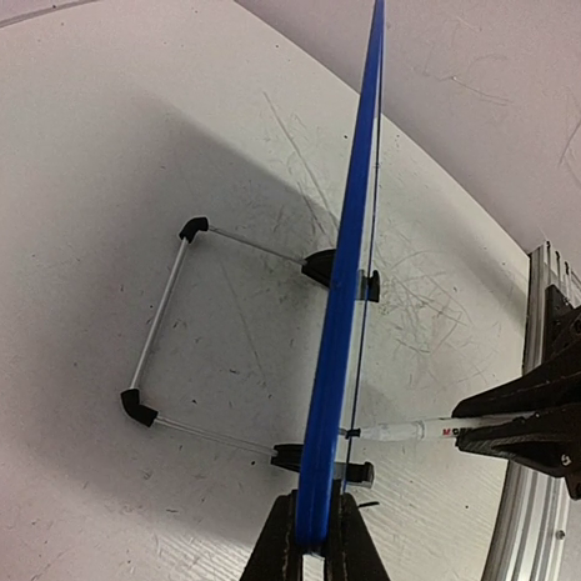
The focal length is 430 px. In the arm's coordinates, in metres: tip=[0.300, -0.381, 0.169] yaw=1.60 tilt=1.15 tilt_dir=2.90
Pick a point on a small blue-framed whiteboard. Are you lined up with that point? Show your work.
Small blue-framed whiteboard: at (335, 390)
Going straight down, the gripper lands at: (173, 528)
Gap right in the picture ≈ -0.013 m, ignoring height (the point only appears right of the landing spot because of the viewpoint)
Gap up in the picture ≈ 0.018 m
Picture right, in the arm's axes = (cos(yaw), sin(yaw)) = (cos(1.60), sin(1.60)) = (-0.029, 1.000)
Picture up, in the arm's axes = (-sin(yaw), cos(yaw)) = (-1.000, -0.029)
Move = gap right · picture right + gap up · picture up = -0.013 · (-0.029, 1.000) + 0.018 · (-1.000, -0.029) = (-0.018, -0.014) m
Goal = tip + move = (0.300, -0.381) + (-0.018, -0.014) = (0.282, -0.395) m
Length of the move = √((-0.018)² + (-0.014)²) = 0.023 m
Lined up (within 0.02 m)? 0.023 ≥ 0.02, so no
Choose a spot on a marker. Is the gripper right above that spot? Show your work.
Marker: at (449, 427)
Going straight down, the gripper lands at: (173, 528)
Gap right in the picture ≈ 0.092 m
Gap up in the picture ≈ 0.044 m
Picture right, in the arm's axes = (cos(yaw), sin(yaw)) = (cos(1.60), sin(1.60)) = (-0.029, 1.000)
Picture up, in the arm's axes = (-sin(yaw), cos(yaw)) = (-1.000, -0.029)
Move = gap right · picture right + gap up · picture up = 0.092 · (-0.029, 1.000) + 0.044 · (-1.000, -0.029) = (-0.047, 0.091) m
Goal = tip + move = (0.300, -0.381) + (-0.047, 0.091) = (0.253, -0.290) m
Length of the move = √((-0.047)² + 0.091²) = 0.102 m
Lined up (within 0.02 m)? 0.102 ≥ 0.02, so no
